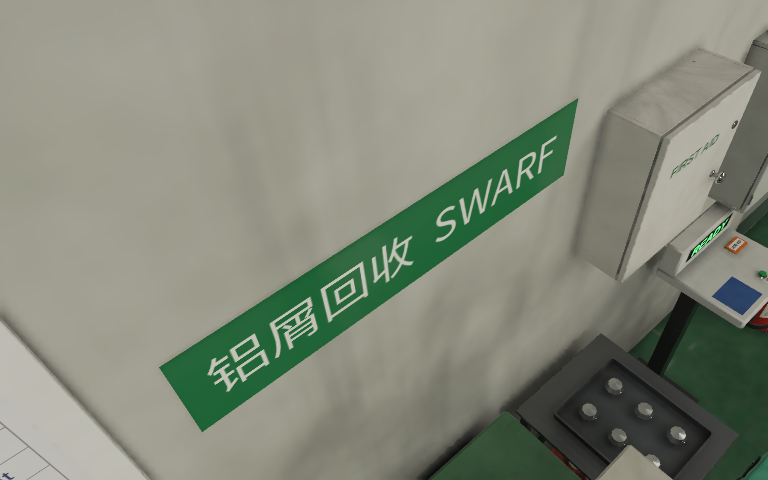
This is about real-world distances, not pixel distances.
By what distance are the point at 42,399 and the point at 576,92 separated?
1018mm

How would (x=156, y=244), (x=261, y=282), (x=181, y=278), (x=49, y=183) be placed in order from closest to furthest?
(x=49, y=183)
(x=156, y=244)
(x=181, y=278)
(x=261, y=282)

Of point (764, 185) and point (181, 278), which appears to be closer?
point (181, 278)

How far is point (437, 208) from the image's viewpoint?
3.472 ft

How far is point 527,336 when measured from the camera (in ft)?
5.747

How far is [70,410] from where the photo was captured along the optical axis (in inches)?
29.10

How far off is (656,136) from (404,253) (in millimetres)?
593

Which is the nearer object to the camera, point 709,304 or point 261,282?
point 261,282

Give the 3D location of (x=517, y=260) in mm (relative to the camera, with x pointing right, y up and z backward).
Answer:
(316, -48, -1410)

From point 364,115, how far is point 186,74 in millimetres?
268

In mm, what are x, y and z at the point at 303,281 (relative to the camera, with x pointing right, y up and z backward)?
(-125, -64, -923)

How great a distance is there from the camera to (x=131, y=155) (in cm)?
62.4

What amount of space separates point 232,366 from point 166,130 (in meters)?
0.425

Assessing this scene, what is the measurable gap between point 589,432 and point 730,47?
1.162 metres

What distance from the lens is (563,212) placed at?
143.2 centimetres

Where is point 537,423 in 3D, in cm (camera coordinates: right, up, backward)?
(48.2, -57.6, -187.2)

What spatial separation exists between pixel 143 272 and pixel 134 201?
0.336ft

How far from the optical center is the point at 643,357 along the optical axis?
9.131ft

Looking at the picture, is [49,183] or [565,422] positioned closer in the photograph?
[49,183]

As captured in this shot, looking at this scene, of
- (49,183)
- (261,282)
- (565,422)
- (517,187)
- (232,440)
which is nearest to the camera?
(49,183)

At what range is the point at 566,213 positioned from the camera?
1.447 meters

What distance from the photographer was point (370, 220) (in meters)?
0.952

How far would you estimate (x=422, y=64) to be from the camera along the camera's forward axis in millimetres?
835
